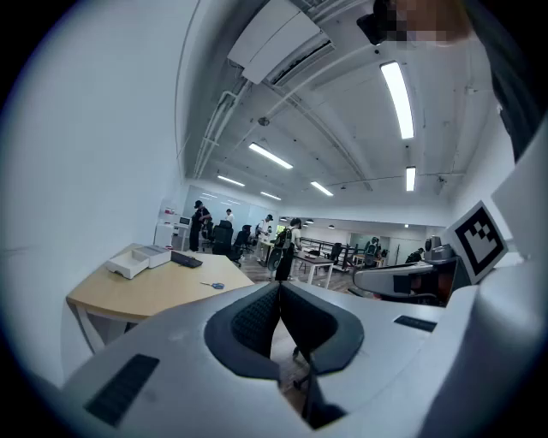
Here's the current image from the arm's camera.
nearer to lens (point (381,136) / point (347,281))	point (381,136)
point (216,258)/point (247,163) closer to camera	point (216,258)
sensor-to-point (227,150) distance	415 cm
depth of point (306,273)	374 cm
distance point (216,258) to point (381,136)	361 cm
